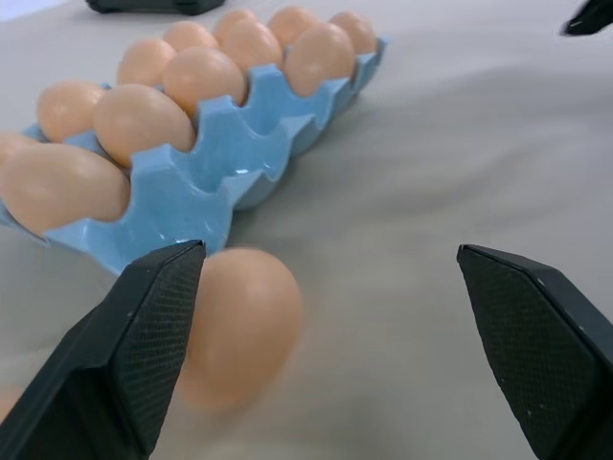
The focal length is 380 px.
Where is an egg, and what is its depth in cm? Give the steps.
Position in the image: (137, 119)
Edge pixels: (96, 133), (182, 111)
Apparent size = √((182 - 96)² + (133 - 111)²) = 89 px
Actual size ≈ 4.1 cm
Distance = focal length · actual size / apparent size = 380 · 4.1 / 89 = 17.5 cm
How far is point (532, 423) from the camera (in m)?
0.070
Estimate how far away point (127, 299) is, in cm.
6.6
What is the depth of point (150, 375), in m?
0.067
